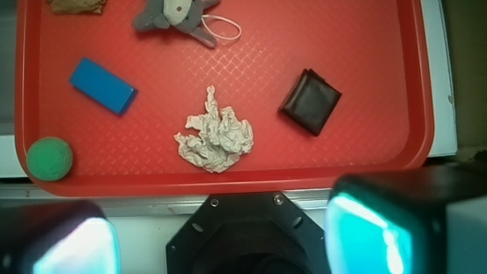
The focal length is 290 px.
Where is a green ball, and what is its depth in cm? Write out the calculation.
Pixel: (49, 159)
Endpoints: (26, 159), (72, 159)
Size in the image = 72 - 26 = 46 px
Physical size ≈ 4.0 cm
Depth = focal length × physical size / size in the image = 290 × 4.0 / 46 = 25.2 cm
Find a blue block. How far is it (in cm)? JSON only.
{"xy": [103, 85], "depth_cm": 27.9}
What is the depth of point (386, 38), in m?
0.29
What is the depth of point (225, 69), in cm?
28.9
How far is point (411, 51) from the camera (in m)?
0.29
